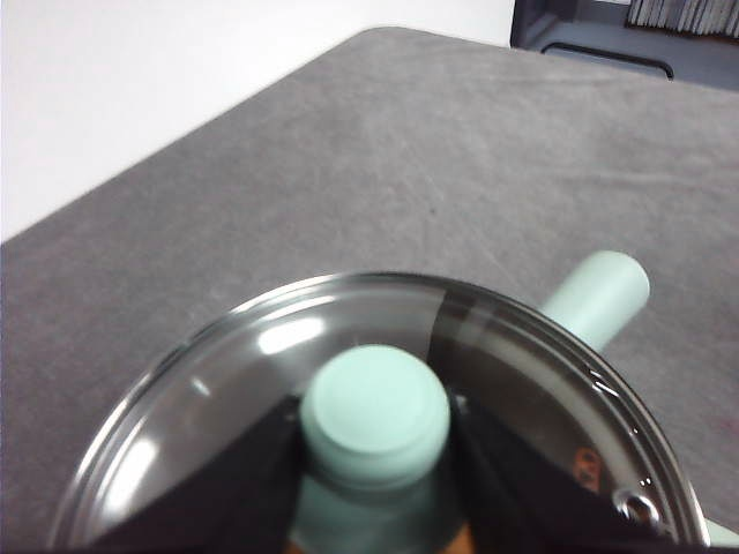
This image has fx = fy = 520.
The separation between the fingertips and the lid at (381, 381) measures 0.020 metres.
